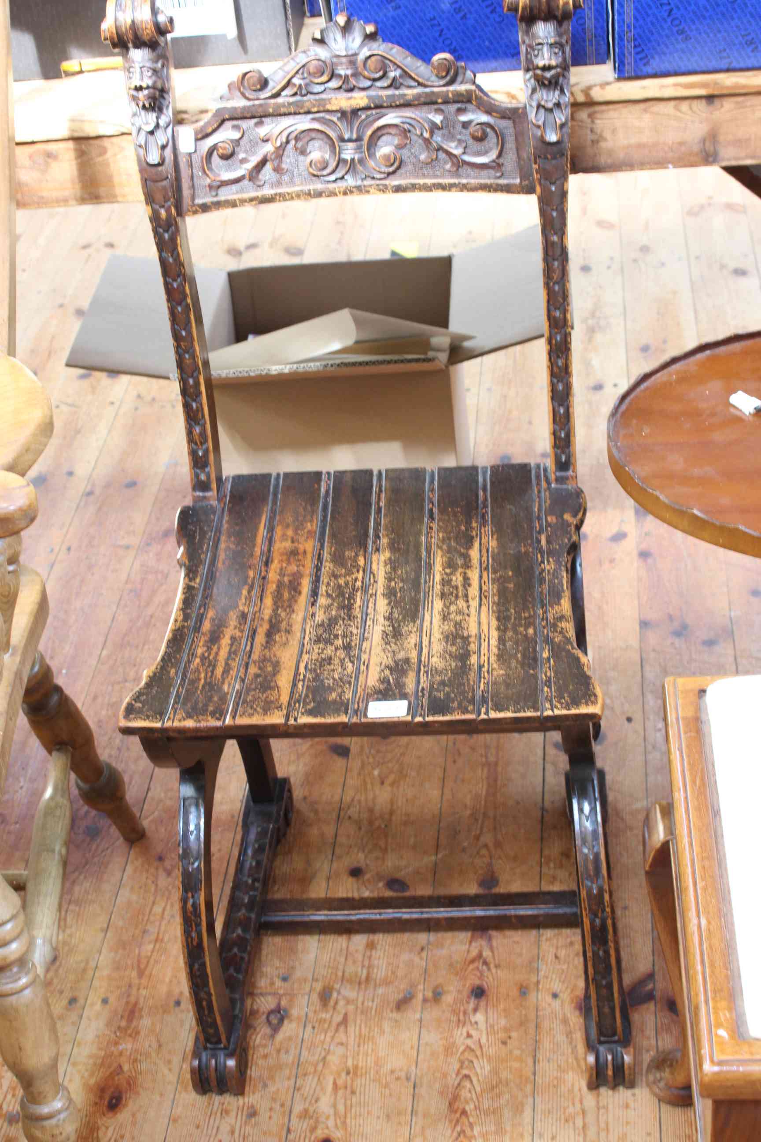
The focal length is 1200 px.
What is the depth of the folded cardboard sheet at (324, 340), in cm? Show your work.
Edges: (210, 359), (470, 336)
True size ≈ 39.8 cm
Apparent size = sqrt((470 - 210)^2 + (359 - 336)^2) = 261 px
Distance from the camera = focal length * true size / apparent size = 1200 * 39.8 / 261 = 183.0 cm
